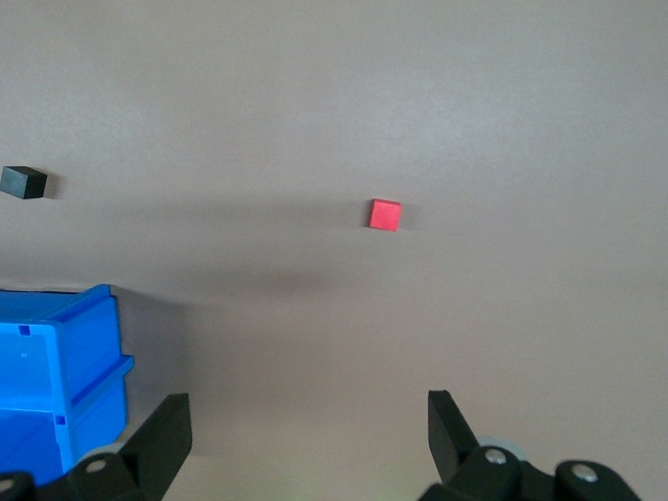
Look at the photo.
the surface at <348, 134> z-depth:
0.53 m
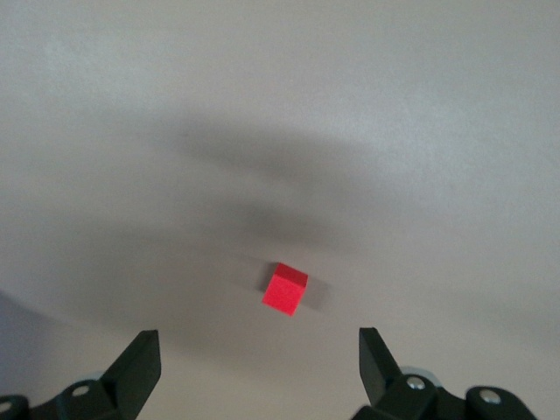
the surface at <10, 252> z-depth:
0.42 m
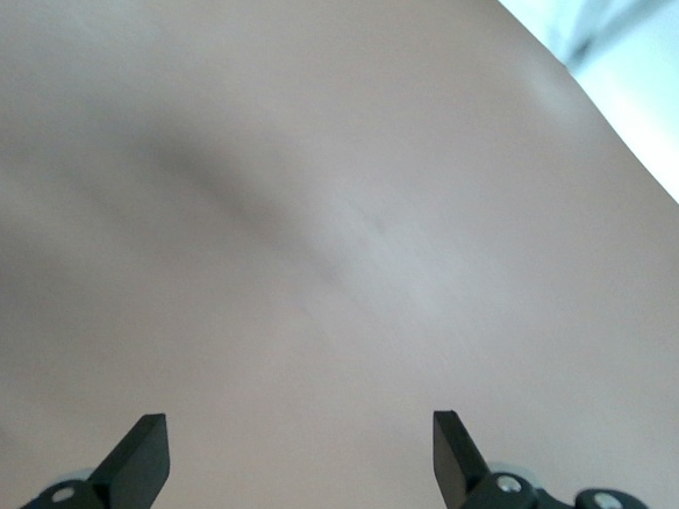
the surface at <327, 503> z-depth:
0.45 m
